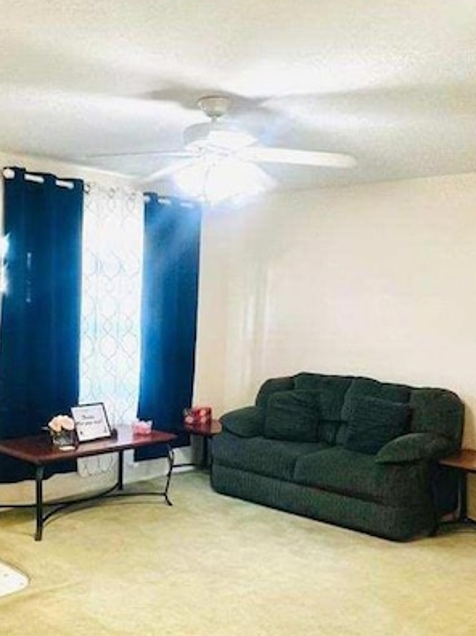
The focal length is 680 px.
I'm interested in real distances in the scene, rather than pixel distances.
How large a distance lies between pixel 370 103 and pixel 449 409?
90.9 inches

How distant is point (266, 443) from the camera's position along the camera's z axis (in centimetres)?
507

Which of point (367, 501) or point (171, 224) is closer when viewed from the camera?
point (367, 501)

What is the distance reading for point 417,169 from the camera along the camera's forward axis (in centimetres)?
486

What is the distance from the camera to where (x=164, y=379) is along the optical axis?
5.56 meters

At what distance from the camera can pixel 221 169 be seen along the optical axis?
348 centimetres

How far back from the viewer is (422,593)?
352 cm

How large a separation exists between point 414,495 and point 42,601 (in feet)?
7.91

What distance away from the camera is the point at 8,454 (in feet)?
13.8

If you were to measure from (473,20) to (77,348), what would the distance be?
331cm

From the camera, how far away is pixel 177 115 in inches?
139

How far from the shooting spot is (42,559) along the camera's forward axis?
364 cm

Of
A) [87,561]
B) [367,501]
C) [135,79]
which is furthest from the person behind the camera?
[367,501]

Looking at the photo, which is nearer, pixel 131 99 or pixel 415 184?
pixel 131 99

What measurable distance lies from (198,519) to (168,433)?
777 mm

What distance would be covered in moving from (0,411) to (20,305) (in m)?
0.73

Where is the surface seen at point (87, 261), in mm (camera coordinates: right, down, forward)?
(-1100, -395, 4950)

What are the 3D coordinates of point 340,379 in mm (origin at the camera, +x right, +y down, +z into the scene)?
(766, 488, 5334)

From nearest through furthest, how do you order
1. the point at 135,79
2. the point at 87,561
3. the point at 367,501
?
the point at 135,79, the point at 87,561, the point at 367,501

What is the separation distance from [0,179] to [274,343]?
2616mm

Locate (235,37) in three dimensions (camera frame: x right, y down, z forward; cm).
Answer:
(-2, -96, 252)

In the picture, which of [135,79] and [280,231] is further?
[280,231]

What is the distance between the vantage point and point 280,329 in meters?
5.88
